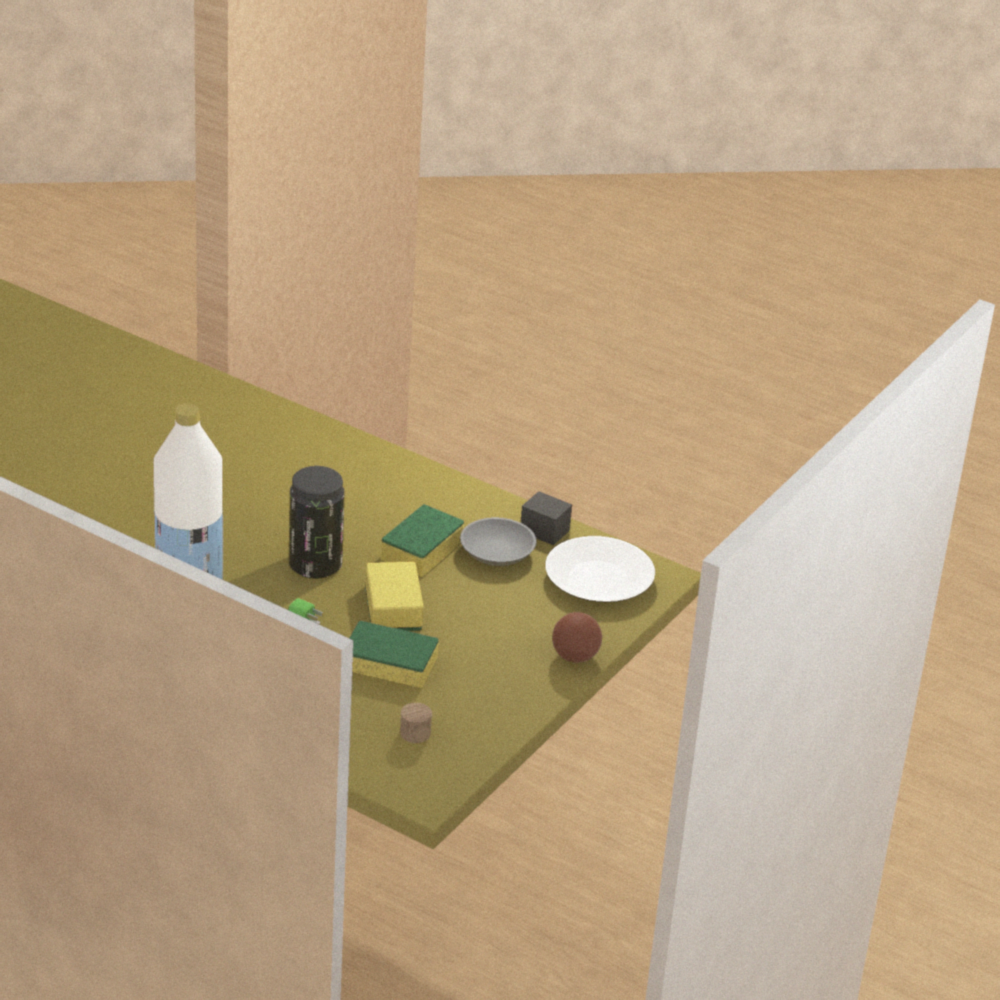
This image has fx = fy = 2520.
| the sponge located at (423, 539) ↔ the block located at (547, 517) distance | 0.18 metres |
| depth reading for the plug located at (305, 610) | 3.36 metres |
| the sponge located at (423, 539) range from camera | 3.49 metres |
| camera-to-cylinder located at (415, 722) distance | 3.17 metres |
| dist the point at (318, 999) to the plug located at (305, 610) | 0.59 metres |
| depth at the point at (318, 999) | 2.96 metres |
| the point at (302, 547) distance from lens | 3.43 metres |
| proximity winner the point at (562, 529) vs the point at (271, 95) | the point at (562, 529) |
